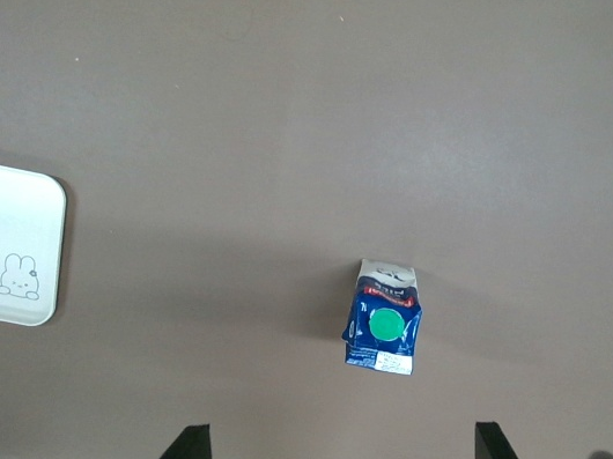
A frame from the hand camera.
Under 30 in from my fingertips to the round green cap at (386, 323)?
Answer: yes
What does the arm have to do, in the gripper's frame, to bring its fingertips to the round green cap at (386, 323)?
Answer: right by 1.1 in, down by 1.1 in and forward by 10.9 in
